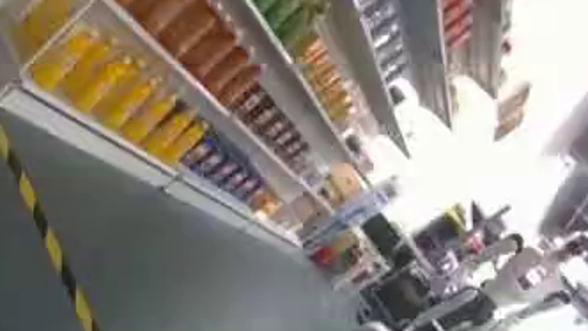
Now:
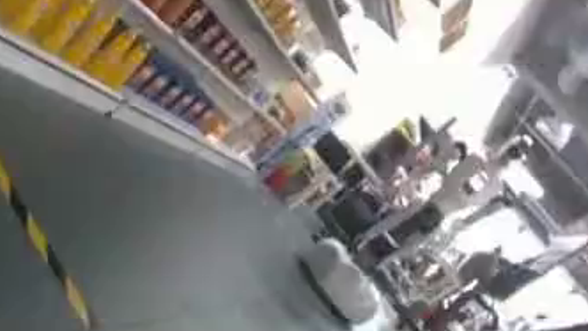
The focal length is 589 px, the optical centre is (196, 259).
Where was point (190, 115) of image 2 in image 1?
[240, 193]
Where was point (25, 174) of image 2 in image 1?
[77, 246]
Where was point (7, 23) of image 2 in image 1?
[73, 101]
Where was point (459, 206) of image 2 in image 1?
[514, 299]
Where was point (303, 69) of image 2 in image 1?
[356, 153]
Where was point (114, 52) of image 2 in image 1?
[171, 130]
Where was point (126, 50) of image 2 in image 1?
[183, 129]
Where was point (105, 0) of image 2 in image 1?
[166, 82]
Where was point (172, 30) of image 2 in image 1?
[229, 112]
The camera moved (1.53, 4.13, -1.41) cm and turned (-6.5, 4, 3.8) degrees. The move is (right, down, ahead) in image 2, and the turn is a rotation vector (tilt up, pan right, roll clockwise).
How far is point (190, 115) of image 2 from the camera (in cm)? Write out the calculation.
In image 1: (240, 193)
Lens distortion: small
Corrected for the turn = (240, 193) rotated by (6.5, -4, -3.8) degrees = (192, 123)
Shift in y = 123 - 115 = 8 px, too small to triangulate
Depth: about 313.7 cm
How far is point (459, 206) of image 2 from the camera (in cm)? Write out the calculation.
In image 1: (514, 299)
Lens distortion: small
Corrected for the turn = (514, 299) rotated by (6.5, -4, -3.8) degrees = (463, 213)
Shift in y = 213 - 206 = 7 px, too small to triangulate
Depth: about 322.6 cm
